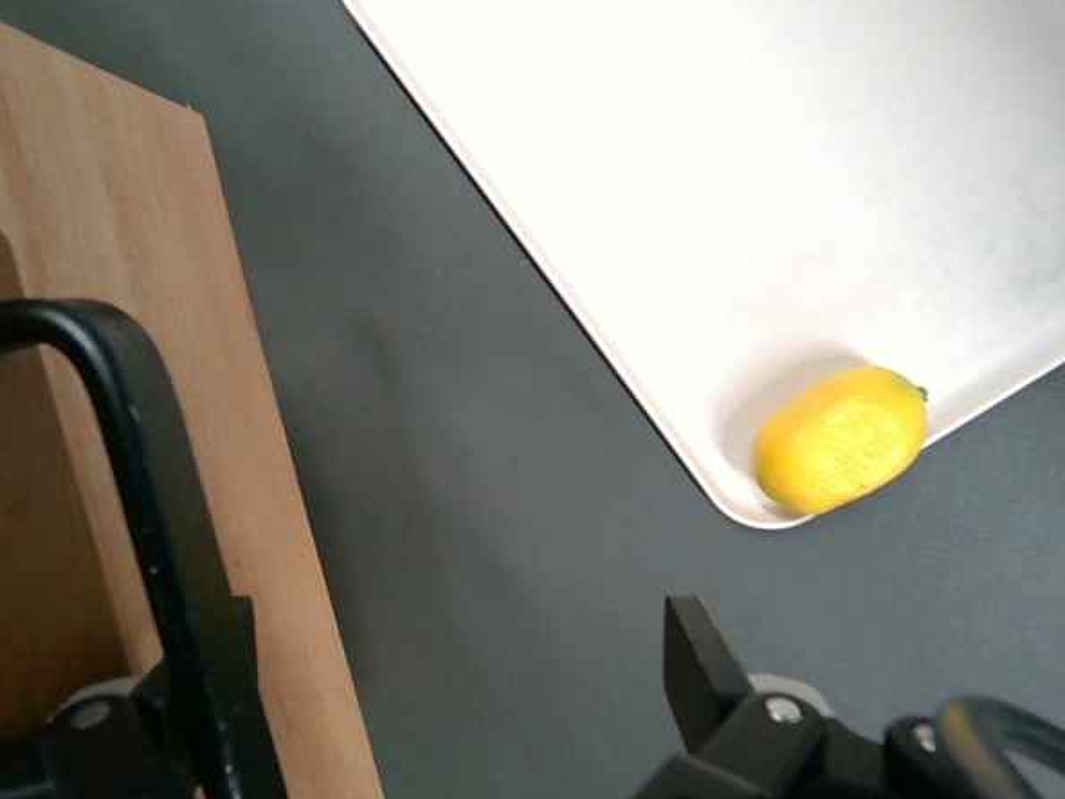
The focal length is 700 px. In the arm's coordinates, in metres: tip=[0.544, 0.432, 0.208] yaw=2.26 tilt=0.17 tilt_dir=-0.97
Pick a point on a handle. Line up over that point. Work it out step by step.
Handle: at (137, 478)
Spot straight below the gripper: (550, 420)
Gap right in the image ≈ -0.035 m
Gap up in the image ≈ 0.043 m, after correcting for the viewing angle (in raw pixels, the point is below the landing spot)
Image right, in the arm's axes = (cos(yaw), sin(yaw)) = (cos(2.26), sin(2.26)) = (-0.636, 0.772)
Image up, in the arm's axes = (-sin(yaw), cos(yaw)) = (-0.772, -0.636)
Move = gap right × image right + gap up × image up = -0.035 × (-0.636, 0.772) + 0.043 × (-0.772, -0.636) = (-0.011, -0.054) m
Target = tip + move = (0.544, 0.432) + (-0.011, -0.054) = (0.533, 0.378) m
Distance to move = √((-0.011)² + (-0.054)²) = 0.055 m
Lined up to begin with (within 0.02 m)? 0.055 ≥ 0.02, so no
